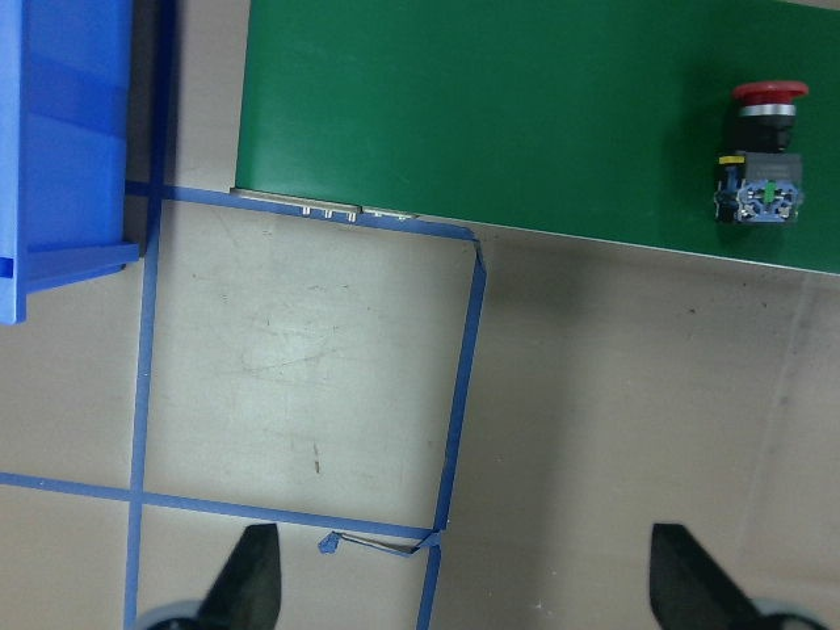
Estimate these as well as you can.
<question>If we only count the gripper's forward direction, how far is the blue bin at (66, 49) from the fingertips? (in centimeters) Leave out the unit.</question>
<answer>20.2</answer>
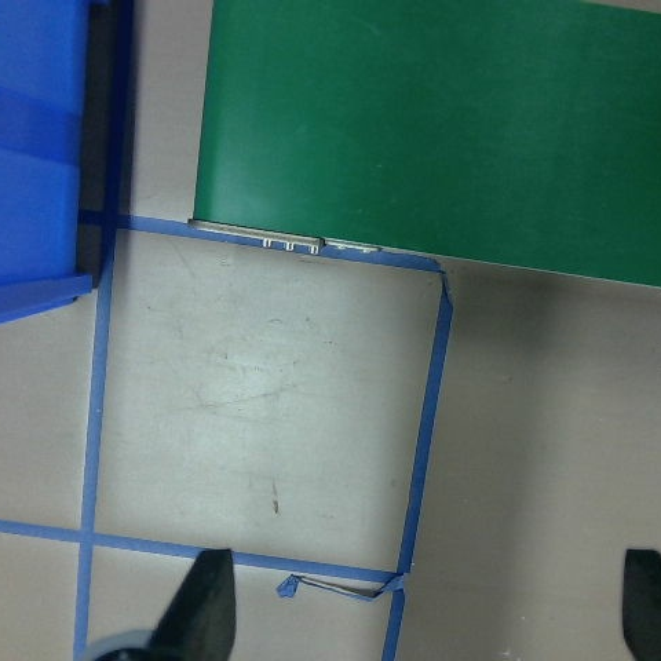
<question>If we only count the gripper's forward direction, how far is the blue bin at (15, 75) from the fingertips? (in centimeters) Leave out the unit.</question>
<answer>20.1</answer>
